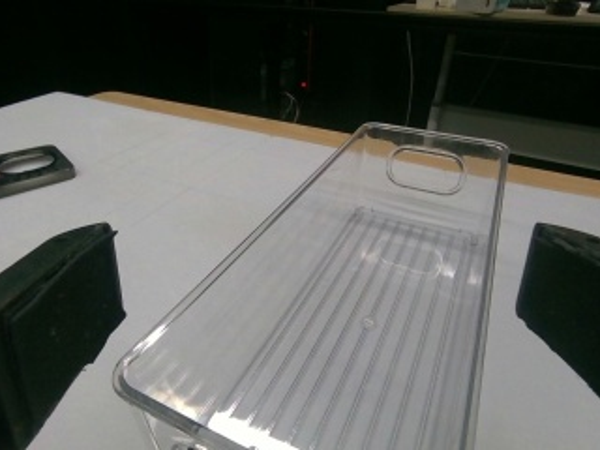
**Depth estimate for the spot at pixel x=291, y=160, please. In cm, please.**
43.2

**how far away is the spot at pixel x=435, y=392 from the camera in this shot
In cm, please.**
20.1

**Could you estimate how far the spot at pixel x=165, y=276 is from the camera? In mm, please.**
268

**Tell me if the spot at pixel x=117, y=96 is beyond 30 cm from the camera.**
Yes.

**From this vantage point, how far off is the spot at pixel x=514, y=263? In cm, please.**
29.0

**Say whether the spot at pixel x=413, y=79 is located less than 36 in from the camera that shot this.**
No.

